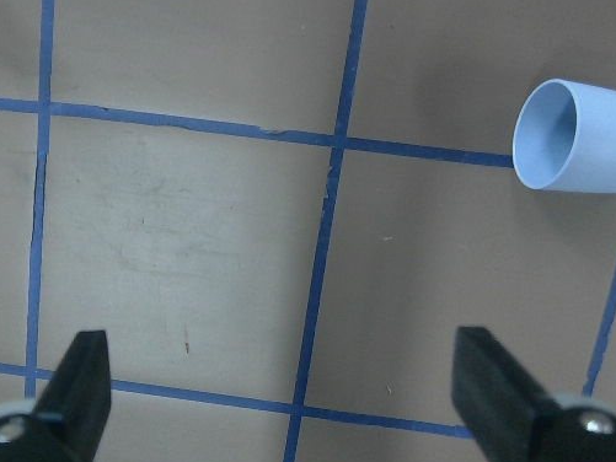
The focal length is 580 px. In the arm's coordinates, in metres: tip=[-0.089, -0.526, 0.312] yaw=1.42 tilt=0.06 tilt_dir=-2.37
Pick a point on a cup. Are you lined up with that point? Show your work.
Cup: pixel (550, 160)
Spot straight below the gripper: (279, 183)
Offset right in the picture: about 0.199 m
Offset up in the picture: about 0.019 m
Picture right, in the arm's axes = (cos(yaw), sin(yaw)) = (cos(1.42), sin(1.42)) = (0.150, 0.989)
Picture up, in the arm's axes = (-sin(yaw), cos(yaw)) = (-0.989, 0.150)
Move = offset right * picture right + offset up * picture up = 0.199 * (0.150, 0.989) + 0.019 * (-0.989, 0.150) = (0.011, 0.200) m
Target = tip + move = (-0.089, -0.526) + (0.011, 0.200) = (-0.078, -0.326) m
Length of the move = sqrt(0.011^2 + 0.200^2) = 0.200 m
Lined up (within 0.02 m)? 0.200 >= 0.02, so no
